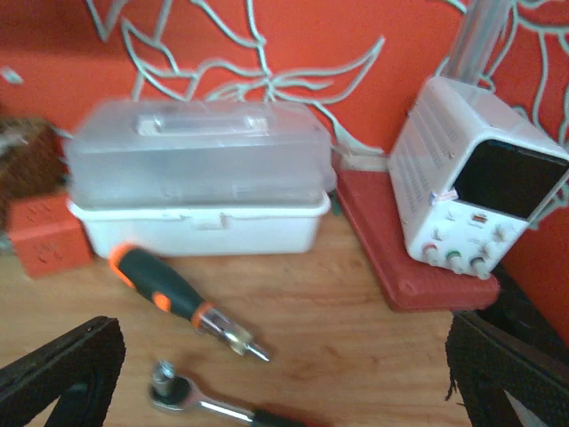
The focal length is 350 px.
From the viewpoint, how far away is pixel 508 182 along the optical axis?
295 mm

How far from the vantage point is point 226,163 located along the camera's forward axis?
13.14 inches

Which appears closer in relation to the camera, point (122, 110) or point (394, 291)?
point (394, 291)

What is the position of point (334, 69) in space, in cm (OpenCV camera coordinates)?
(7.2, -19.3, 46.8)

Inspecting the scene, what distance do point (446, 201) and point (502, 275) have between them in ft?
0.520

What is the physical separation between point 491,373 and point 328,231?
1.249 feet

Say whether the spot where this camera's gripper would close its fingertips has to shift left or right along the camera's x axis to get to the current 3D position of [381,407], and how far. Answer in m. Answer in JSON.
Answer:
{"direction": "right", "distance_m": 0.082}

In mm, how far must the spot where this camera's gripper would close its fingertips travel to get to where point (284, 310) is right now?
265

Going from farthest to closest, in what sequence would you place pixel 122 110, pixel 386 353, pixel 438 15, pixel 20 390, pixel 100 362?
1. pixel 438 15
2. pixel 122 110
3. pixel 386 353
4. pixel 100 362
5. pixel 20 390

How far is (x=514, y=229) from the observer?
317 millimetres

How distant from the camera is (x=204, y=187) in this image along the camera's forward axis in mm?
341

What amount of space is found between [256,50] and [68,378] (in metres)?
0.444

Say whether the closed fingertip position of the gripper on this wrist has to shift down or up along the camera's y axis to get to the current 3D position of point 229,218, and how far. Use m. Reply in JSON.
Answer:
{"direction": "up", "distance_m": 0.026}

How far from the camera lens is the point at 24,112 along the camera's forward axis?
458mm

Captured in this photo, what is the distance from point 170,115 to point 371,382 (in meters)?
0.330

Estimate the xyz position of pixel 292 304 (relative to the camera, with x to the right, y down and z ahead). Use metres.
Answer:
(0.012, 0.096, 0.358)

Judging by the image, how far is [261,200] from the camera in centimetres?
35.9

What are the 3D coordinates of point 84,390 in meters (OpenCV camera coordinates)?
(-0.048, 0.043, 0.083)

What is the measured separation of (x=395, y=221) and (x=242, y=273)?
19.3 centimetres

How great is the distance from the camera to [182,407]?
0.845 feet

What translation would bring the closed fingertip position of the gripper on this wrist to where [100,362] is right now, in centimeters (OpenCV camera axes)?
(-4.6, 0.5, -1.0)

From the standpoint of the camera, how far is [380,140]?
1.763 ft

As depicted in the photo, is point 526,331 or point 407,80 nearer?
point 526,331

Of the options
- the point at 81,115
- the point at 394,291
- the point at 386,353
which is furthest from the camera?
the point at 81,115

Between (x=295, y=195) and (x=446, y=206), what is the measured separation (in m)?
0.146

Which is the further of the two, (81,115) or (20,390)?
(81,115)

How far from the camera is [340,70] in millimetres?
469
